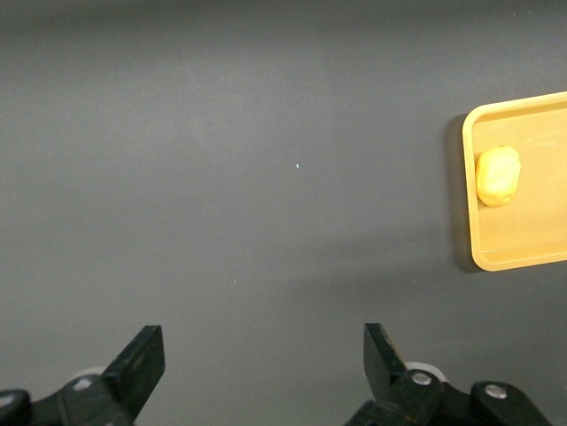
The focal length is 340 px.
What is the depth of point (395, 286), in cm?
58.4
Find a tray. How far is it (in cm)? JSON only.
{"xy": [523, 232], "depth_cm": 56.7}
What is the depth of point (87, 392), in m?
0.100
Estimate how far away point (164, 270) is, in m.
0.581
